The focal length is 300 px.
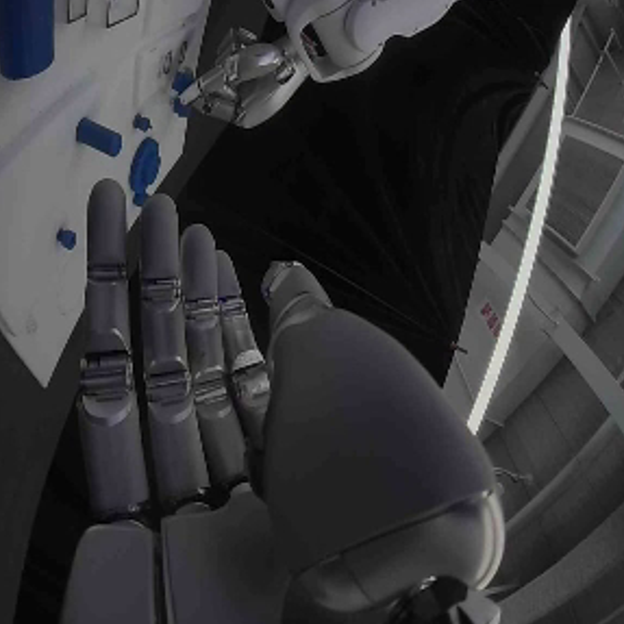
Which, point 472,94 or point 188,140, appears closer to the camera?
point 188,140

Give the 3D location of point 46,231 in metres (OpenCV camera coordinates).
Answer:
(-0.203, -0.049, 0.167)

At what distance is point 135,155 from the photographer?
294mm

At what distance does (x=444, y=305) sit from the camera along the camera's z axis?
1.246 metres

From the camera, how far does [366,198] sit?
104.5 cm

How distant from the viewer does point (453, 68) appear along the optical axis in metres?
0.942

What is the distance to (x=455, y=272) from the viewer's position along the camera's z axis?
123.7 centimetres

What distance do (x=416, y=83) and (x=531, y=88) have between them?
2.279ft

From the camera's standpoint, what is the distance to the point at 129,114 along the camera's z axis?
24.0 cm

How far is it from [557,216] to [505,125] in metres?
1.447

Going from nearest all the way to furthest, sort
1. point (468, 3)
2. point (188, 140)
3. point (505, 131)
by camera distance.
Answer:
point (188, 140) → point (468, 3) → point (505, 131)

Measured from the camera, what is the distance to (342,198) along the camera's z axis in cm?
102.8

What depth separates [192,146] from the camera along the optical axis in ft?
1.697

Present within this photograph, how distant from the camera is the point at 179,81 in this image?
302mm

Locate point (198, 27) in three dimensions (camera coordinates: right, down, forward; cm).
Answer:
(-14.1, -28.7, 28.6)

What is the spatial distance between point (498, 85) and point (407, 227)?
2.318 ft

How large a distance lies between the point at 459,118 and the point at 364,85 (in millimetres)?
432

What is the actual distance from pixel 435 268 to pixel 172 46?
46.35 inches

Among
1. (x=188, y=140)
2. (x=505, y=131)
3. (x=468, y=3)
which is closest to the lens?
(x=188, y=140)

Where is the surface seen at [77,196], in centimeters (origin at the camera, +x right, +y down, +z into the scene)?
(-19.8, -7.8, 19.4)

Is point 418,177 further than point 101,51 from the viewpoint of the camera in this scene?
Yes

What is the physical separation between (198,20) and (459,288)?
1293 mm

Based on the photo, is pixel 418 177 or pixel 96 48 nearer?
pixel 96 48
